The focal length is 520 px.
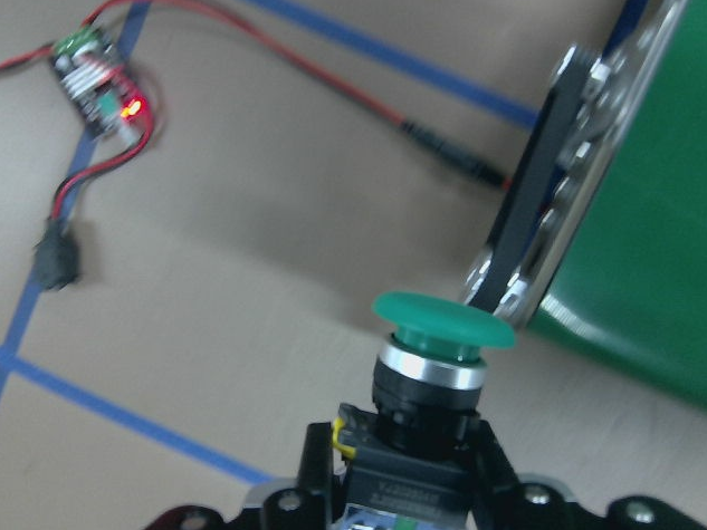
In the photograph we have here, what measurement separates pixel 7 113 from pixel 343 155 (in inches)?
7.50

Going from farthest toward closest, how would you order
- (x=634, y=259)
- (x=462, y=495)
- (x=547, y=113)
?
(x=547, y=113)
(x=634, y=259)
(x=462, y=495)

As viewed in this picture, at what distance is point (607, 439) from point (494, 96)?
197 millimetres

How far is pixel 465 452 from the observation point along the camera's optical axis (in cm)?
14.1

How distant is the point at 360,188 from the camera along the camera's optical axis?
28.1 cm

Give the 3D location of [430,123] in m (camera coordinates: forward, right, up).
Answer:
(0.275, 0.041, 0.075)

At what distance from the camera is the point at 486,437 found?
14.2 centimetres

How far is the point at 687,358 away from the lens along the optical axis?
0.207m

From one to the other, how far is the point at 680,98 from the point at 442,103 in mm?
111

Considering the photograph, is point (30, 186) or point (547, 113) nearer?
point (547, 113)

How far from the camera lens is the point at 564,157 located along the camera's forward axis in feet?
0.721

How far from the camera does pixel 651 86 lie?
0.199 metres

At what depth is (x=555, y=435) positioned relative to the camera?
286 millimetres

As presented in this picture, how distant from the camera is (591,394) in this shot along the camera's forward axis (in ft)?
0.928

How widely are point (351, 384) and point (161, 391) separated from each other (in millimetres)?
110

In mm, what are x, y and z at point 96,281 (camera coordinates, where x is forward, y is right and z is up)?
(296, -146, -10)

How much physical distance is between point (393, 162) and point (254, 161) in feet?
0.250

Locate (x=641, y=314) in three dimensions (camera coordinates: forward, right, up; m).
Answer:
(0.207, 0.116, -0.020)

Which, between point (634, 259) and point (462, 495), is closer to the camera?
point (462, 495)

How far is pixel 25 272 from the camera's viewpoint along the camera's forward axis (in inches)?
11.71

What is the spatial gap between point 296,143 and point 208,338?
0.120 metres

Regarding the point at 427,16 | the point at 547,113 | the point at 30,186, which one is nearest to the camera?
the point at 547,113

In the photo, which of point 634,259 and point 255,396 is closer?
point 634,259
